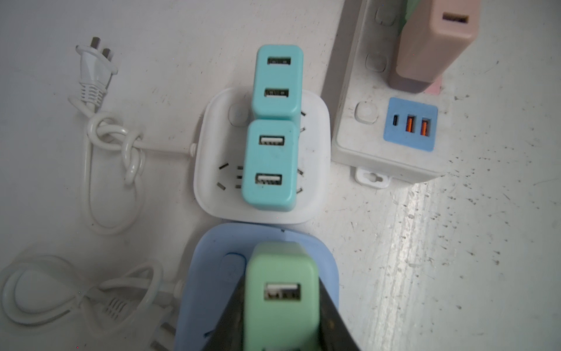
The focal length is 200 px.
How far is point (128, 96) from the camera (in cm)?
19.7
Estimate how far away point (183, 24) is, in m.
0.212
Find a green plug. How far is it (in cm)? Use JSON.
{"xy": [281, 305], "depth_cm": 6.9}
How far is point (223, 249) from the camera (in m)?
0.131
